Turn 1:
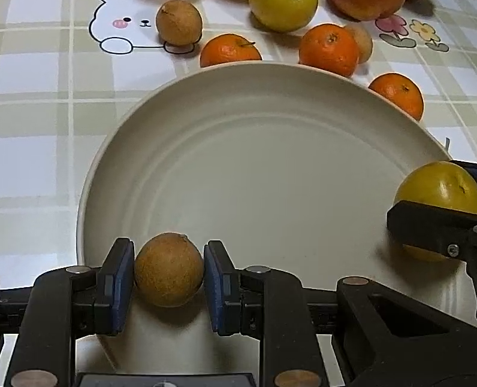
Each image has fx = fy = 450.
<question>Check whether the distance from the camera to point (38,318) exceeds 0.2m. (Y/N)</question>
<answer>N</answer>
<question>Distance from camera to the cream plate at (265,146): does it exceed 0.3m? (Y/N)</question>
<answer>N</answer>
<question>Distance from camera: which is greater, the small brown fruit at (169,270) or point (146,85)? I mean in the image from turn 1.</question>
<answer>point (146,85)</answer>
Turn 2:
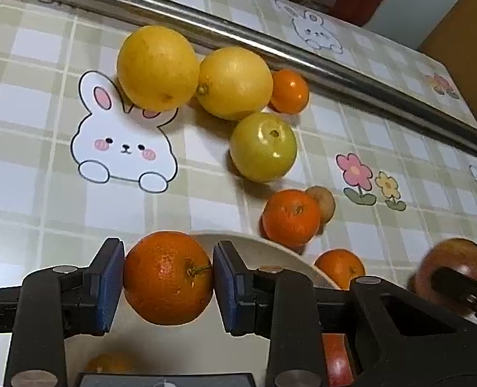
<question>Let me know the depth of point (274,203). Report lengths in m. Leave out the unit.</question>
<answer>0.275</answer>
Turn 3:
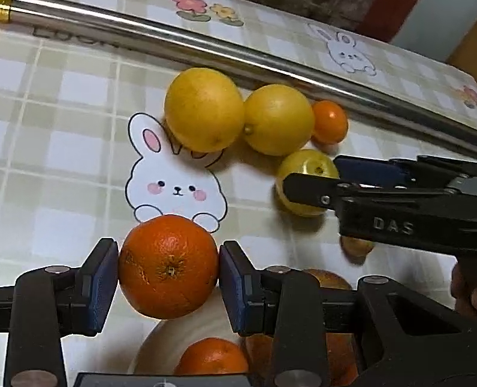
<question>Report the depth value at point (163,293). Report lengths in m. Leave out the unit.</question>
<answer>0.133</answer>
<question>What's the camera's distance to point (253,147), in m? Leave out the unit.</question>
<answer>0.319</answer>
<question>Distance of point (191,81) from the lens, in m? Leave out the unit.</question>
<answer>0.284</answer>
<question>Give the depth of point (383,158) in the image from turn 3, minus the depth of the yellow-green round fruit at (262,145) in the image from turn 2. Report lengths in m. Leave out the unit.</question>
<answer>0.120</answer>
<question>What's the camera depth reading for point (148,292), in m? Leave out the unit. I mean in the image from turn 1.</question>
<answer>0.139</answer>
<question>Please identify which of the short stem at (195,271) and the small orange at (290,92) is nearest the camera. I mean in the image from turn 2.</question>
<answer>short stem</answer>
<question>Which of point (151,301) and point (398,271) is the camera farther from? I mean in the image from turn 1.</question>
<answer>point (398,271)</answer>
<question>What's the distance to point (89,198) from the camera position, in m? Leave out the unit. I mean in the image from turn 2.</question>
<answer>0.238</answer>
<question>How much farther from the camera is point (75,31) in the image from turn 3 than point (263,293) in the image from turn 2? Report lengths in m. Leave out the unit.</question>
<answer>0.206</answer>
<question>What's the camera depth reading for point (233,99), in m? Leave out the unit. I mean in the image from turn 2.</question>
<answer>0.294</answer>
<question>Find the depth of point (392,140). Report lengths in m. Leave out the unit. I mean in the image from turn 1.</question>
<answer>0.223</answer>
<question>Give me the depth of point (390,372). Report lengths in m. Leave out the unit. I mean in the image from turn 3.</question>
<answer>0.066</answer>
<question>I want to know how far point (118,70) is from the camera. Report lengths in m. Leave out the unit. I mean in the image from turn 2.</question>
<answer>0.272</answer>
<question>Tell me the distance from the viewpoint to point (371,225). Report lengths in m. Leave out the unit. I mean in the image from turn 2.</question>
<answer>0.343</answer>
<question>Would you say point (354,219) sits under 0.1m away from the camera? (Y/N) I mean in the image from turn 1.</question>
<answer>N</answer>
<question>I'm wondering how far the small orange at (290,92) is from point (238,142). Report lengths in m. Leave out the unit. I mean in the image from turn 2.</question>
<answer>0.084</answer>
